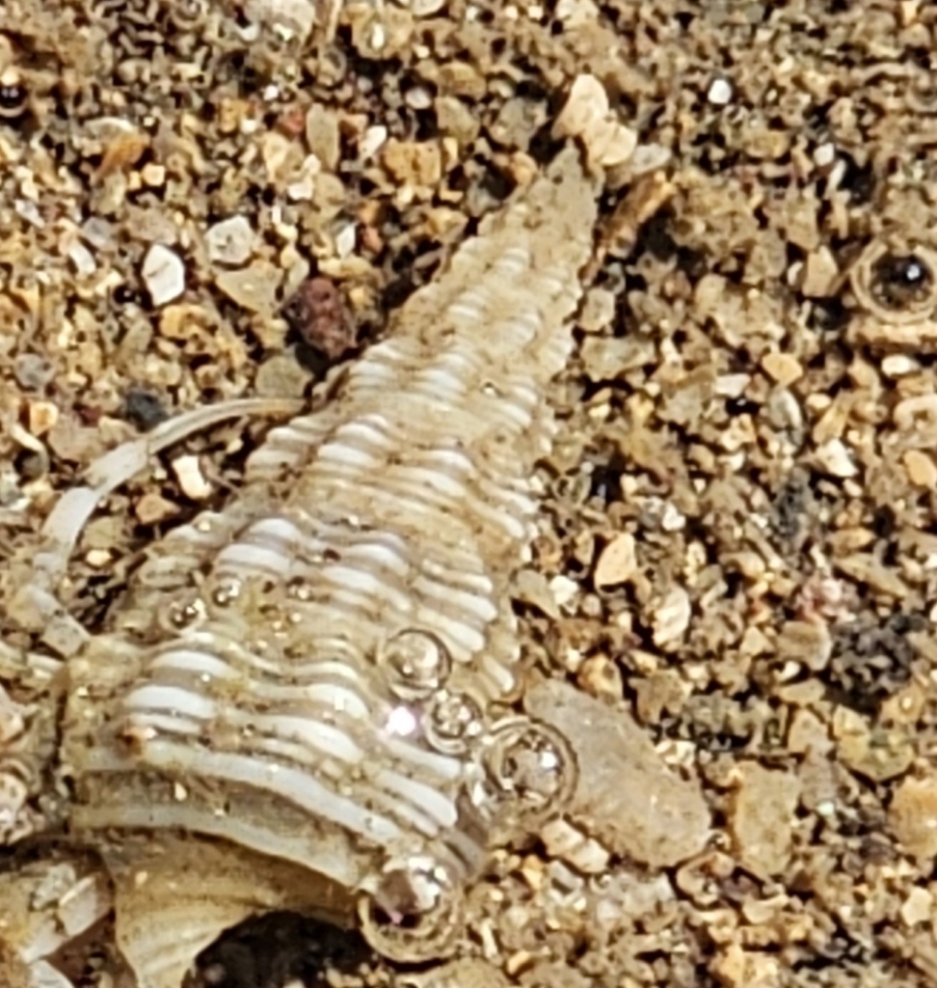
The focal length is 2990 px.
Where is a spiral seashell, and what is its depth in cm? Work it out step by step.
Position in the image: (345, 624)
Edges: (174, 986), (571, 150)
Size in pixels = √((571 - 174)² + (986 - 150)²) = 925 px
Actual size ≈ 2.5 cm
Distance from the camera = focal length · actual size / size in pixels = 2990 · 2.5 / 925 = 8.1 cm
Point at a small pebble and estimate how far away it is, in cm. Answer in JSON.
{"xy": [763, 818], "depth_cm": 8.8}
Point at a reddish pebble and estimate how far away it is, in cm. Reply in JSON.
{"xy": [321, 318], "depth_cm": 9.2}
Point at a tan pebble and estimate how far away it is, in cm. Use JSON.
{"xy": [622, 779], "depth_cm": 8.8}
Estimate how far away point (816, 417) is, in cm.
9.2
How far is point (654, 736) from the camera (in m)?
0.089
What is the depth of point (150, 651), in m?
0.082
